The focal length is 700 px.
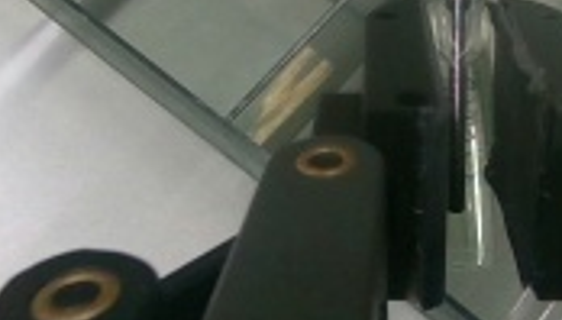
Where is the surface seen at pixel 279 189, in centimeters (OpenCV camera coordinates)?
(0.0, 0.3, 7.6)

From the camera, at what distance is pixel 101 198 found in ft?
0.536

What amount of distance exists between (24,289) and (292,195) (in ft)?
0.084

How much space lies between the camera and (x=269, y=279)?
63mm

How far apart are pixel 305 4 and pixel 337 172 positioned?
103 millimetres

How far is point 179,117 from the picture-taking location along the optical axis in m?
0.161

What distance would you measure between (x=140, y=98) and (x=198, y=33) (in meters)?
0.020

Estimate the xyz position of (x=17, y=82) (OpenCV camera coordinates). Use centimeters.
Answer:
(-5.9, -1.8, 17.4)

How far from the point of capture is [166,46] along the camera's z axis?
17.1 centimetres

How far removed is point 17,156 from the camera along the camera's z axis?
0.169 meters

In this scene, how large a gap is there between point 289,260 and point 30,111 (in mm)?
122

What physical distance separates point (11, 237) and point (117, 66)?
1.72 inches

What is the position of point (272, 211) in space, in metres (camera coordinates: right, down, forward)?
(0.000, 0.005, 0.072)

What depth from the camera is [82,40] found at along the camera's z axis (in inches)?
6.43

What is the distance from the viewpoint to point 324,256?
0.213 feet

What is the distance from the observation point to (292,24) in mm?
171

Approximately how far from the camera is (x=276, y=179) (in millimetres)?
77
